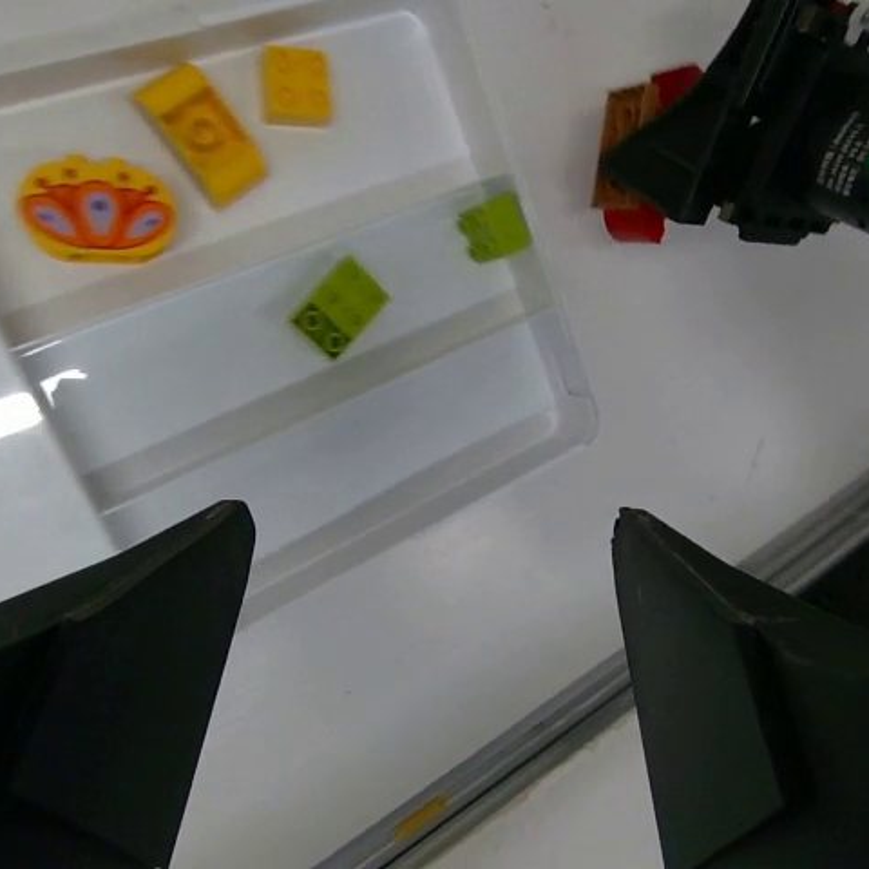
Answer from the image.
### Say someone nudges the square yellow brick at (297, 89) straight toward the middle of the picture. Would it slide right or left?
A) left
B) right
B) right

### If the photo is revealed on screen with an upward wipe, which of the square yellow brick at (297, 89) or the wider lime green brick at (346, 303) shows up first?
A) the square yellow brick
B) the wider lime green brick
B) the wider lime green brick

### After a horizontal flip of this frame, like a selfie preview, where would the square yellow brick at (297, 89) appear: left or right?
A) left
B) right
B) right

